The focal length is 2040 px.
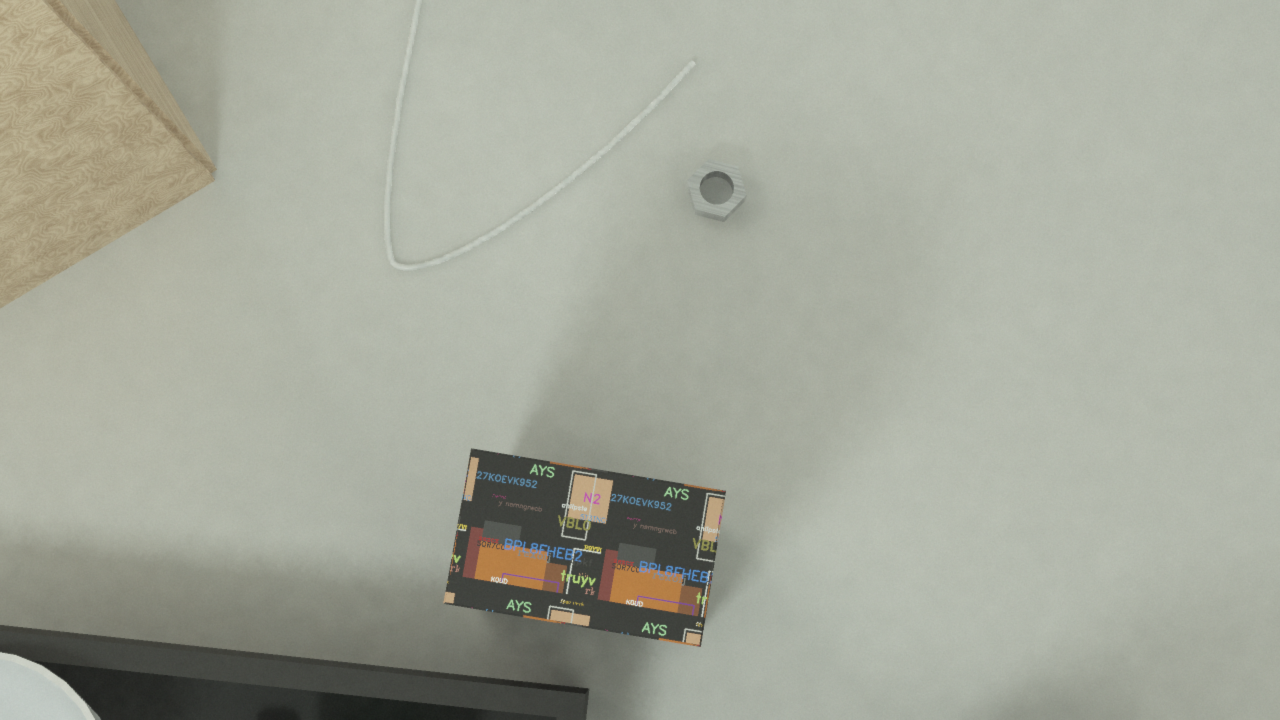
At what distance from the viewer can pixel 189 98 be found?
1.007 meters

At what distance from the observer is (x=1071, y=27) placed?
1012 millimetres

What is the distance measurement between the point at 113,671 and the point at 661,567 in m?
0.314

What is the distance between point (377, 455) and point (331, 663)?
0.107 m

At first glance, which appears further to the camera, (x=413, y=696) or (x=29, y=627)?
(x=29, y=627)

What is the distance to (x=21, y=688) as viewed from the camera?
912 mm

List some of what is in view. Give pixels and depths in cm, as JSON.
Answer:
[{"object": "box", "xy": [585, 547], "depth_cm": 80.3}]

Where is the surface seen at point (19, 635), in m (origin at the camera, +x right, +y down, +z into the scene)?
(-0.273, 0.121, 0.900)

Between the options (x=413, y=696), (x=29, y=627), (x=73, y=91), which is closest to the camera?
(x=73, y=91)

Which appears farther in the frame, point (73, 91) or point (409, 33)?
point (409, 33)

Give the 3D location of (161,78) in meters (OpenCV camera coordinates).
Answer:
(-0.235, -0.138, 1.003)

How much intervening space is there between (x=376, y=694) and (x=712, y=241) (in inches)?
10.79

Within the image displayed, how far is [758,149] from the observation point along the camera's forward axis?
100.4 centimetres

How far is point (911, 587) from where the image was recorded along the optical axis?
97.7 cm

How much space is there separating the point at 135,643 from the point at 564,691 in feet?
0.644

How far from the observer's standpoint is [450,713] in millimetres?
966

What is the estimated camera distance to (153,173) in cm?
94.1

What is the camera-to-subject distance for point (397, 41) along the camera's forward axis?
101.1 cm
